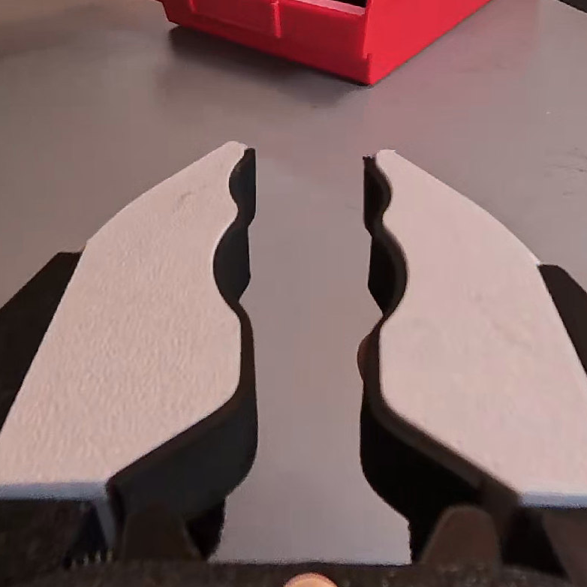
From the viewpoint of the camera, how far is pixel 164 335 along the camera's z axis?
8.3 cm

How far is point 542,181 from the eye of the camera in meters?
0.28

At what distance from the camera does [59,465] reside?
0.227 feet

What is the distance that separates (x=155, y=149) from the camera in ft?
1.05

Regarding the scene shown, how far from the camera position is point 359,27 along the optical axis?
0.994ft

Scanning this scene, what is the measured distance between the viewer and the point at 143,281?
0.297 feet

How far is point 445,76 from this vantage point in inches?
13.91

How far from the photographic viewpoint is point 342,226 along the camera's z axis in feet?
0.88

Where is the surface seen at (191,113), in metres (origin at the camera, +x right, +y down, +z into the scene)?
(-0.059, -0.109, 0.343)

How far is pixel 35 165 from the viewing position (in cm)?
31.8
